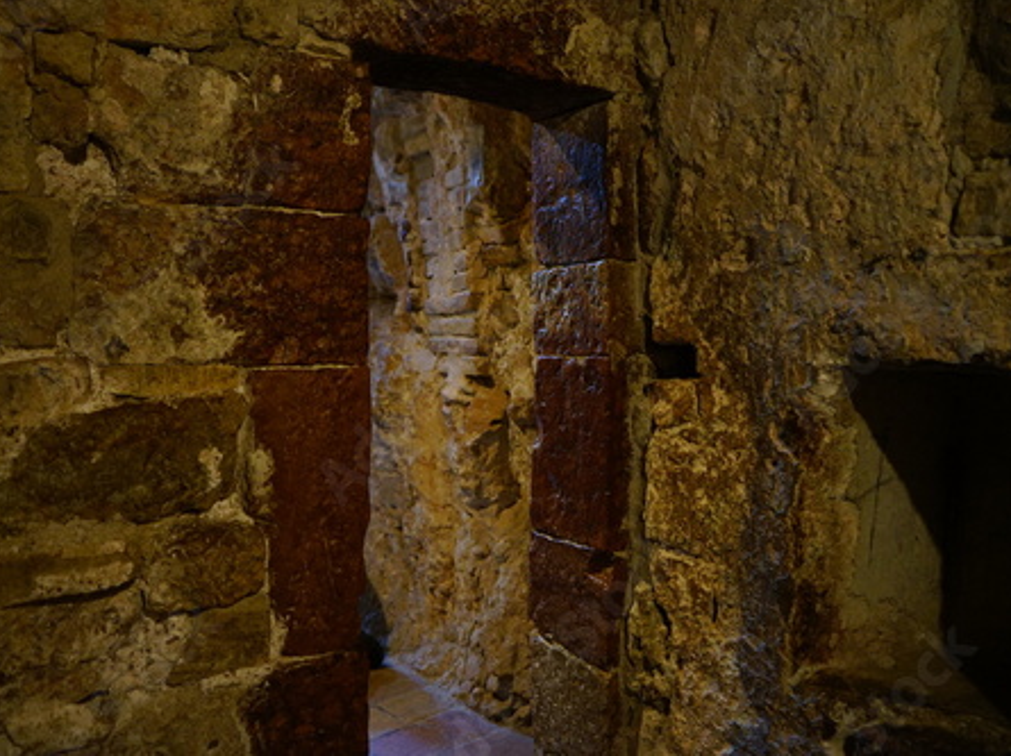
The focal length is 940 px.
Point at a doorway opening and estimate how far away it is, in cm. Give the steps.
Pixel: (450, 396)
Edges: (446, 96), (460, 700)
Size in pixels = √((460 - 446)² + (700 - 96)²) = 604 px
True size ≈ 180.0 cm
Distance = focal length · true size / size in pixels = 940 · 180.0 / 604 = 280.1 cm
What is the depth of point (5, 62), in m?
1.271
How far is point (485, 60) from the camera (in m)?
1.510
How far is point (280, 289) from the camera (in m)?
1.404
